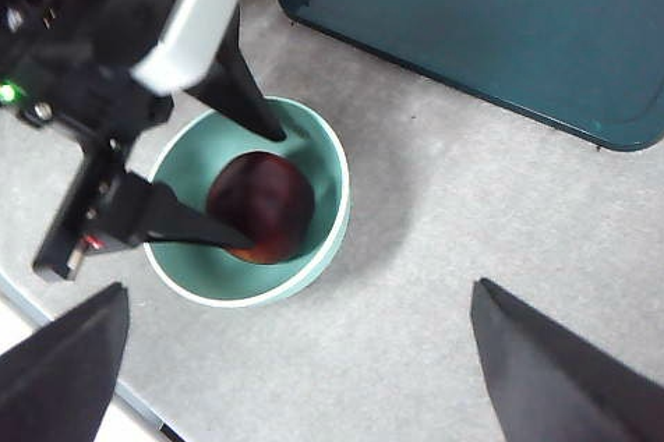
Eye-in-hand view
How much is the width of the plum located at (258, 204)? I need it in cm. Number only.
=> 5.9
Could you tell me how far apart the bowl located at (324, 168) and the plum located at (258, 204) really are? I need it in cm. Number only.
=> 5.6
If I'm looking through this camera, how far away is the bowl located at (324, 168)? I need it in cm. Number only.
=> 36.4
